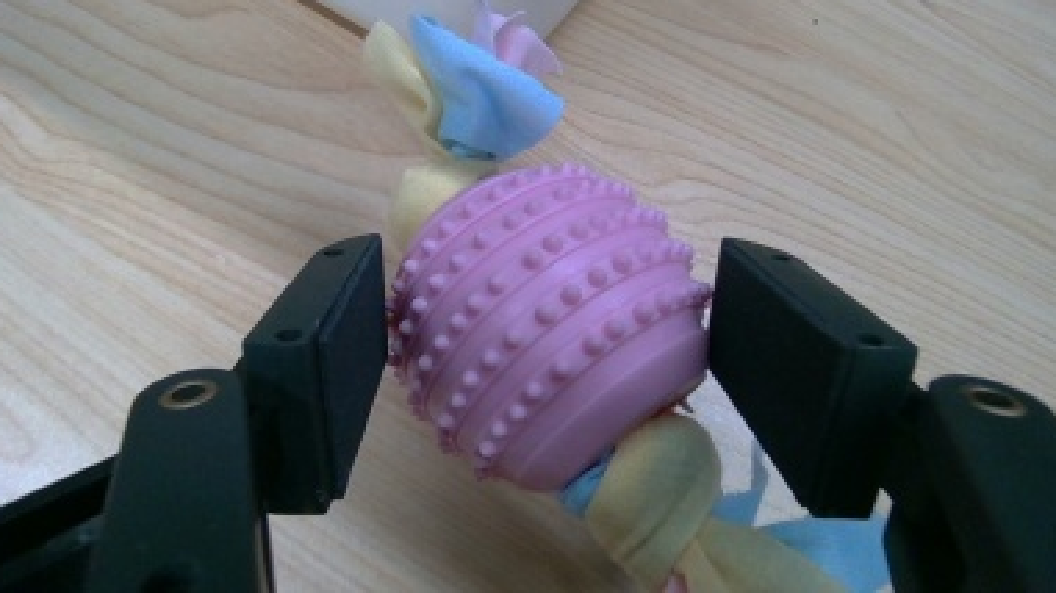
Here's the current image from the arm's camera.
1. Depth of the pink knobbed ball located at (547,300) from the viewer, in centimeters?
Approximately 8.8 cm.
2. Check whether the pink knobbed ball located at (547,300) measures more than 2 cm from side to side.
Yes.
